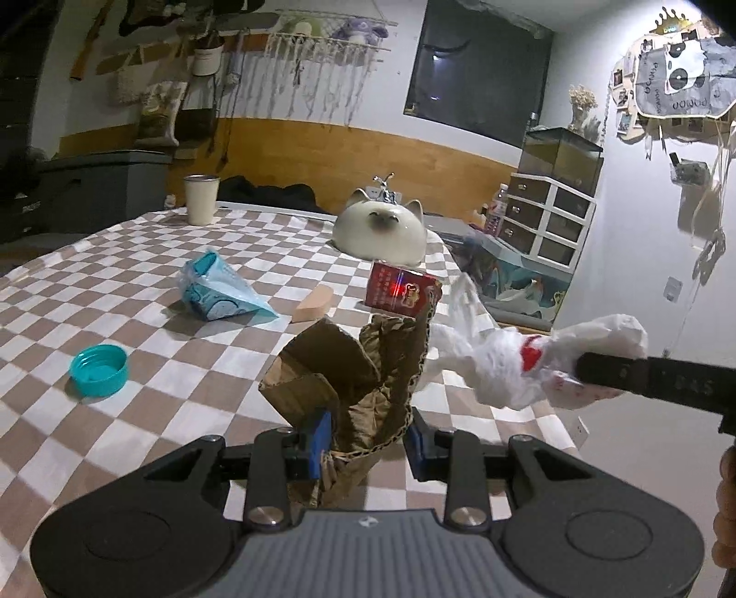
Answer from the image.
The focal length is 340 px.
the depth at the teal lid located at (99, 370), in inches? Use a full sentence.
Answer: The teal lid located at (99, 370) is at a depth of 8.2 inches.
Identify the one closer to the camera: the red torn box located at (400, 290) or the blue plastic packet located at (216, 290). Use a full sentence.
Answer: Between the blue plastic packet located at (216, 290) and the red torn box located at (400, 290), the nearer to the camera turns out to be the blue plastic packet.
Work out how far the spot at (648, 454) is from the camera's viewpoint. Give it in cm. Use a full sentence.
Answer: The spot at (648, 454) is at a depth of 60.5 centimeters.
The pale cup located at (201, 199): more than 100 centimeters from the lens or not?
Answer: no
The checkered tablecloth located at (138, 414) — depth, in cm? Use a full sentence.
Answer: The camera is separated from the checkered tablecloth located at (138, 414) by 19.0 centimeters.
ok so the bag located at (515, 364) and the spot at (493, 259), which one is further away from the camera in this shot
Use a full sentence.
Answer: For the bag located at (515, 364) versus the spot at (493, 259), the deeper object is the spot at (493, 259).
